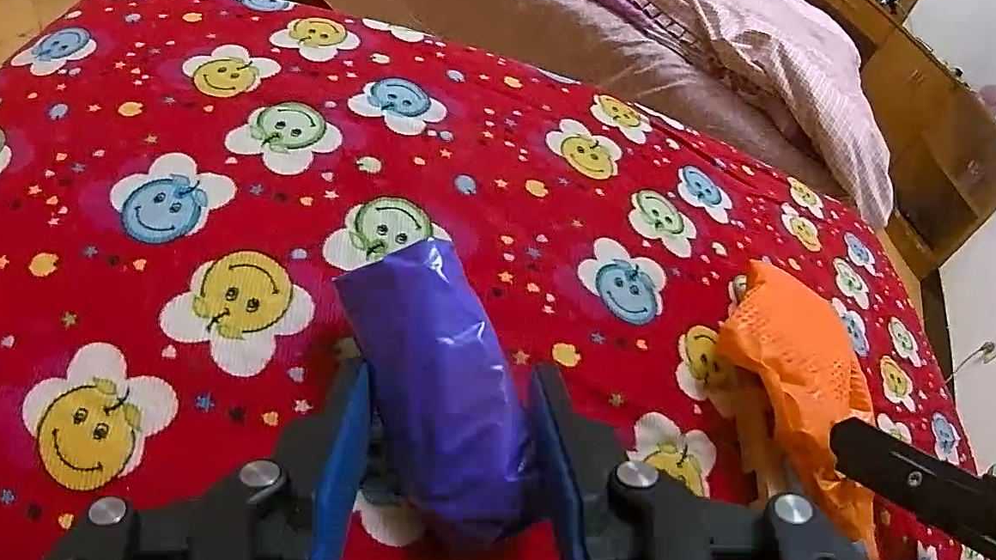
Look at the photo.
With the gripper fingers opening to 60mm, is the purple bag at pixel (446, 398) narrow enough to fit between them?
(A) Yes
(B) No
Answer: (A) Yes
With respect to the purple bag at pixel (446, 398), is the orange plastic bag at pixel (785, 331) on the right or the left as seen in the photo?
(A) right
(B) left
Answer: (A) right
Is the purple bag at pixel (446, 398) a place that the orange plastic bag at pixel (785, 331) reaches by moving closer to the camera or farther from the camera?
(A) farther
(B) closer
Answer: (B) closer
